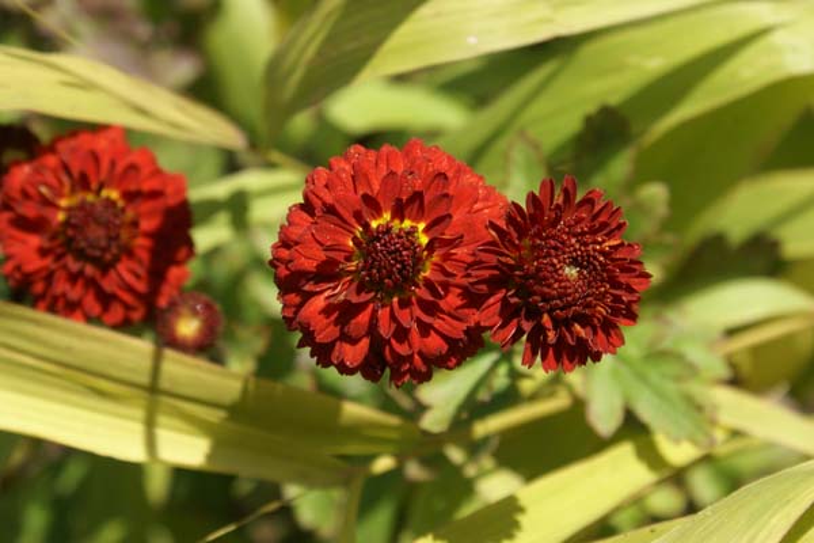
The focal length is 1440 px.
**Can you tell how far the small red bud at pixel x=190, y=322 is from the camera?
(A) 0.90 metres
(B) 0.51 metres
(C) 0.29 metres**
(C)

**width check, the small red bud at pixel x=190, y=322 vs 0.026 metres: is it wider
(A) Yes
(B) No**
(B)

